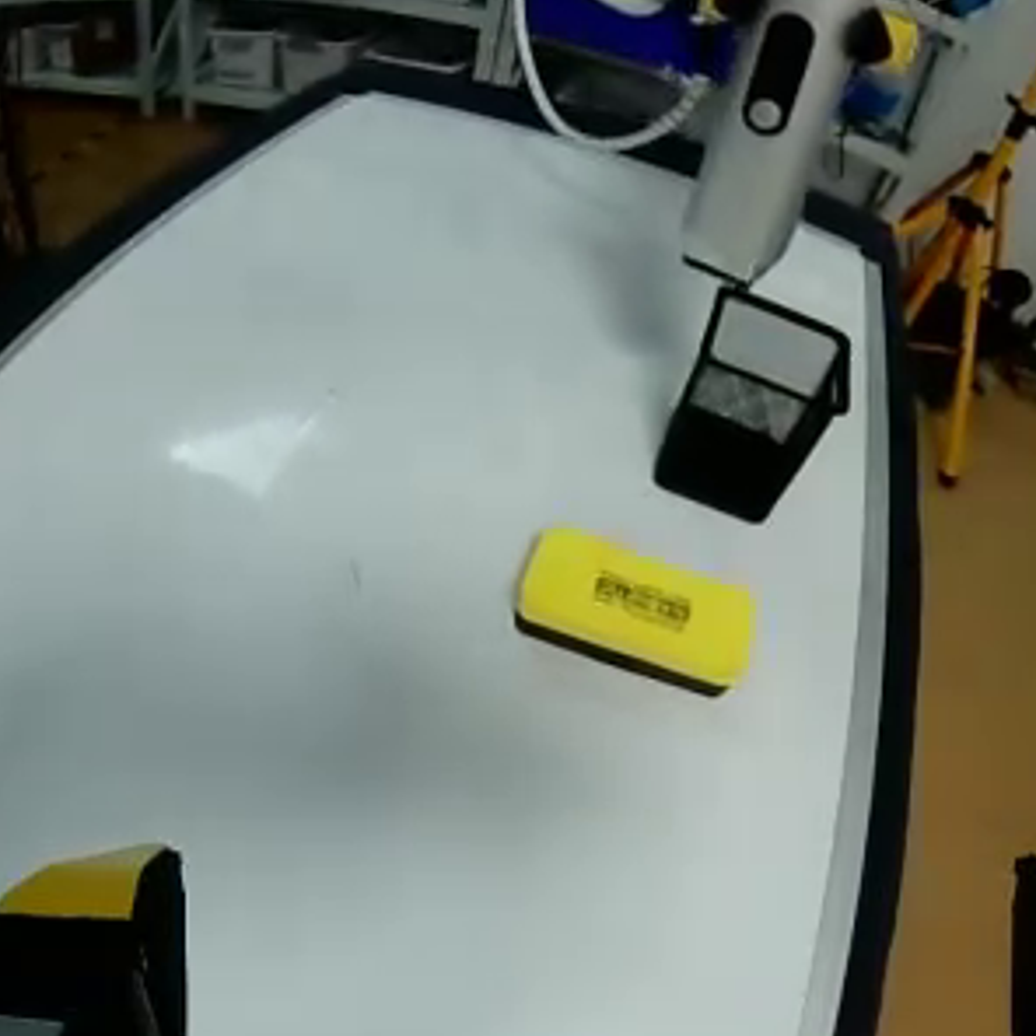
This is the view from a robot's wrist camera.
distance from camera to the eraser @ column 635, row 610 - 34 centimetres.
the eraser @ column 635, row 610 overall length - 11 centimetres.
